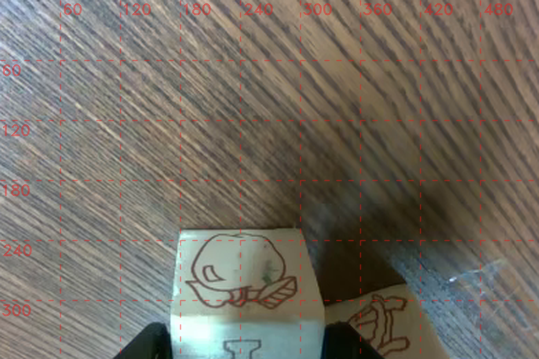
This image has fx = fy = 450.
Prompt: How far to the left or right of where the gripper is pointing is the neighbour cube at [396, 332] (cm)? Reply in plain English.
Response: Looks like 3.7cm to the right.

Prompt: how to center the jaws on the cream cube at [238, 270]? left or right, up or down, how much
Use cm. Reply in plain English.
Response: That's 0.2cm to the left and 1.3cm up.

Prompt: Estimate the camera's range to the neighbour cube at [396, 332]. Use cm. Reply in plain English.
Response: 11.1cm from the camera.

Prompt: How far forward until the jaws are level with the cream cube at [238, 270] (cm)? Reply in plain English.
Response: I'd say 1.0cm.

